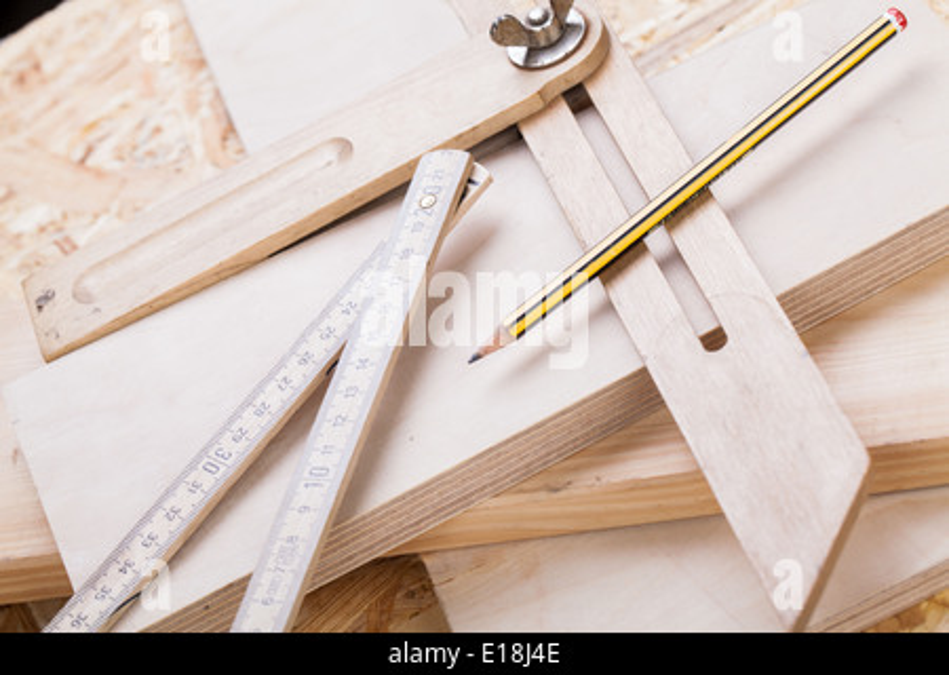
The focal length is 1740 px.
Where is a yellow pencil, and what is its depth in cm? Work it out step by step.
Pixel: (694, 182)
Opposite edges: (471, 359), (901, 13)
Size in pixels = sqrt((901 - 471)^2 + (359 - 13)^2) = 552 px
Physical size: about 17.0 cm
Distance = focal length * physical size / size in pixels = 1740 * 17.0 / 552 = 53.6 cm
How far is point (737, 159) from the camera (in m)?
0.540
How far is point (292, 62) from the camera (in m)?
0.651
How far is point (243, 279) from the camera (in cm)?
58.1
